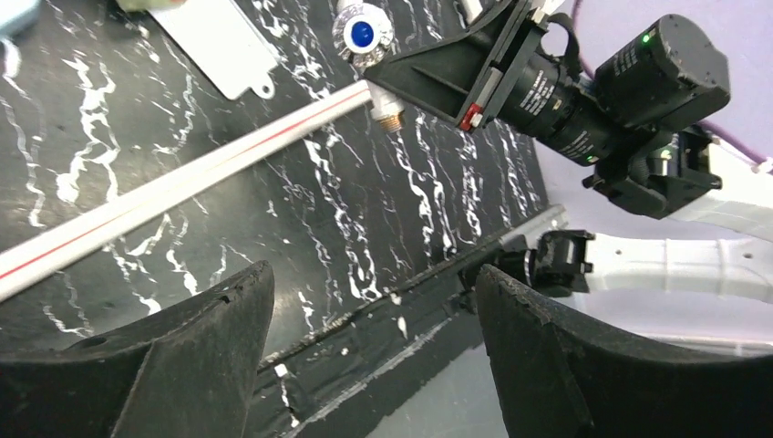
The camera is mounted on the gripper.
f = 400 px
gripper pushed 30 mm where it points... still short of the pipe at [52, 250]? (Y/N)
Y
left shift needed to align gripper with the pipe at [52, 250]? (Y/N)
Y
